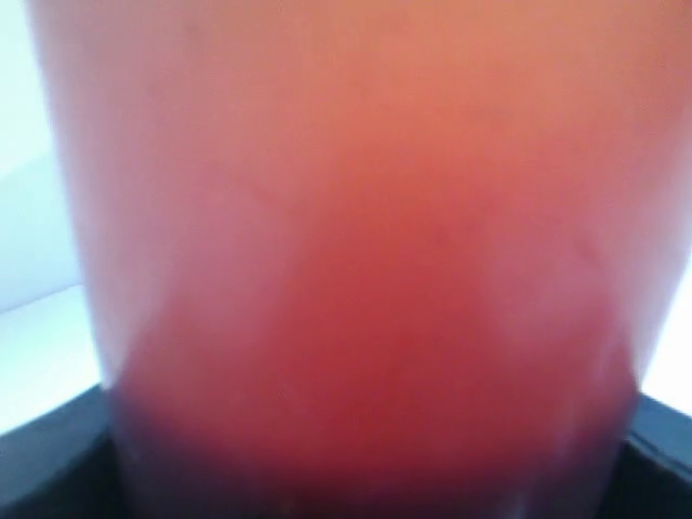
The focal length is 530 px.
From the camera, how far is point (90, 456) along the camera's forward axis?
0.07 metres

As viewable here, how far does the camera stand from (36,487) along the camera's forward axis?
0.206 ft

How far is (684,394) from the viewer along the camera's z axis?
0.836 feet

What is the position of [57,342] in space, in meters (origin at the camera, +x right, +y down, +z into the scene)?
(-0.166, 0.062, 0.313)

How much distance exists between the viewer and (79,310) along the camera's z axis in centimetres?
33.8

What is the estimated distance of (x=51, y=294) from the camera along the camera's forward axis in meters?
0.35

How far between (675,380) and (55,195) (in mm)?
348

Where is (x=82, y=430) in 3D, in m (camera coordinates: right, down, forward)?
(-0.037, 0.028, 0.076)

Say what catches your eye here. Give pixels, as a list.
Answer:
- bottle [357, 239]

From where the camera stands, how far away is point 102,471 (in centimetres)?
7.5

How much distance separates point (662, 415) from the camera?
0.08m

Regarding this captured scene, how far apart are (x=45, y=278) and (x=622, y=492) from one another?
13.77 inches

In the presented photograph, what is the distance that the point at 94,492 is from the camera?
7.3 centimetres

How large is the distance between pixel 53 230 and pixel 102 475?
0.960 feet
